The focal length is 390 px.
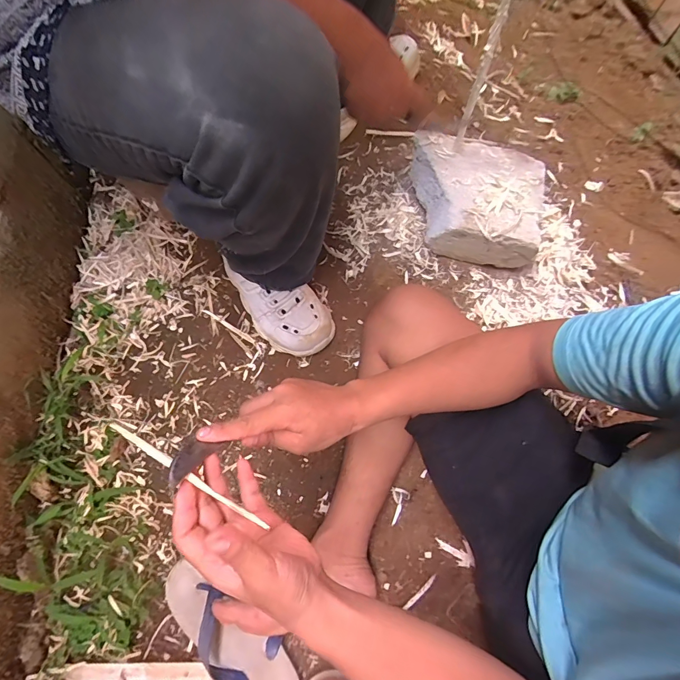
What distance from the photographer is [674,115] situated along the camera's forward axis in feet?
3.307

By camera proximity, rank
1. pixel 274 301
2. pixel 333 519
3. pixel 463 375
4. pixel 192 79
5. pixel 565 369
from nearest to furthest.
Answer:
pixel 192 79, pixel 565 369, pixel 463 375, pixel 333 519, pixel 274 301

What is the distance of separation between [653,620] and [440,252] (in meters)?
0.492

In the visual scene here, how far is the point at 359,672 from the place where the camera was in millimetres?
288

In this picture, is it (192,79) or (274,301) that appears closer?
(192,79)

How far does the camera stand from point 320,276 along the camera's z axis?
70.9 centimetres

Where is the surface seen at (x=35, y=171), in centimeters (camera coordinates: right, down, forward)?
(-50.2, -27.7, 63.6)

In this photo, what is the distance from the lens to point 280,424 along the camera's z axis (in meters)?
0.371

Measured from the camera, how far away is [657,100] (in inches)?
40.18

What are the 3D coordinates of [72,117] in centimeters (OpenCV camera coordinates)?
(-26.3, -21.8, 37.9)

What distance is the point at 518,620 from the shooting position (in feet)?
1.324

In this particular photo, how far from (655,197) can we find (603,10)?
0.780 meters

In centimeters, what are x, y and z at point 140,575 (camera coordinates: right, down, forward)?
(-30.4, 35.9, 59.0)

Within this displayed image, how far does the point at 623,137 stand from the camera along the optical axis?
2.993 ft

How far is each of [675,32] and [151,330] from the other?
1620mm

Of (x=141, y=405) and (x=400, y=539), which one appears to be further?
(x=141, y=405)

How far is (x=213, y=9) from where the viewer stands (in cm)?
25.3

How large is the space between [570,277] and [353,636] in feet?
1.953

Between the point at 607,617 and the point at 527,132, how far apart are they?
0.906 meters

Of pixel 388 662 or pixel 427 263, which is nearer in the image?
pixel 388 662

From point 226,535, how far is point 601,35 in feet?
5.074

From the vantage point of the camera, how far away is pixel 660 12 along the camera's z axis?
116.3 cm

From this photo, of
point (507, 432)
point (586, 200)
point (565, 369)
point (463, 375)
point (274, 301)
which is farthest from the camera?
point (586, 200)
